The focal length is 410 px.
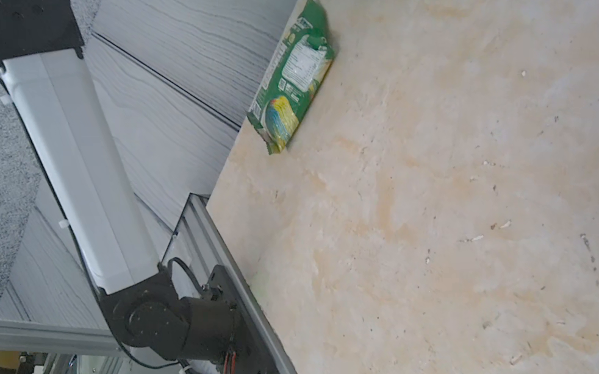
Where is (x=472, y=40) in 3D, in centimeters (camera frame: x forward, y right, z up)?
(31.9, 14.1, 11.0)

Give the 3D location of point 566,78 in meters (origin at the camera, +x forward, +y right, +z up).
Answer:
(0.245, 0.173, 0.065)

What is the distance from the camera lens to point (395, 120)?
14.57 inches

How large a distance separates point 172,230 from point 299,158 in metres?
0.351

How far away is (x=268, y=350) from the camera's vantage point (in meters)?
0.425

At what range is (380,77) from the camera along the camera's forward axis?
40.5 centimetres

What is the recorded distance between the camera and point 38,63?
1.075 feet

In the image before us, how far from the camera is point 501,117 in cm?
27.8

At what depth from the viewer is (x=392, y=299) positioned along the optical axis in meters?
0.317

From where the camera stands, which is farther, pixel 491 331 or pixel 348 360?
pixel 348 360

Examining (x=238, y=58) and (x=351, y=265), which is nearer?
(x=351, y=265)

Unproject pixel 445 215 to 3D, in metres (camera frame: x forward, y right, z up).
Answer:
(0.295, 0.111, -0.021)

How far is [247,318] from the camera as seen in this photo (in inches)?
18.28

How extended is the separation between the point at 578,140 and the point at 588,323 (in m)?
0.099

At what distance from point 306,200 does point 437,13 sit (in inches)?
8.57

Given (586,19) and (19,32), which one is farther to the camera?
(19,32)

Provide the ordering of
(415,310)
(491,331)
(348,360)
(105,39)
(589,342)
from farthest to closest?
(105,39) > (348,360) > (415,310) > (491,331) > (589,342)

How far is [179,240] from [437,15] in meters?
0.528

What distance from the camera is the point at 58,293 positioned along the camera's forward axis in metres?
0.706

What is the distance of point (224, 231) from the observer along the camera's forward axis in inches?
23.41

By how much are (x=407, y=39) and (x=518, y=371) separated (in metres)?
0.284

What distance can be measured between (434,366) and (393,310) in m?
0.052

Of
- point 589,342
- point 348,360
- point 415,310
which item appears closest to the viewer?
point 589,342
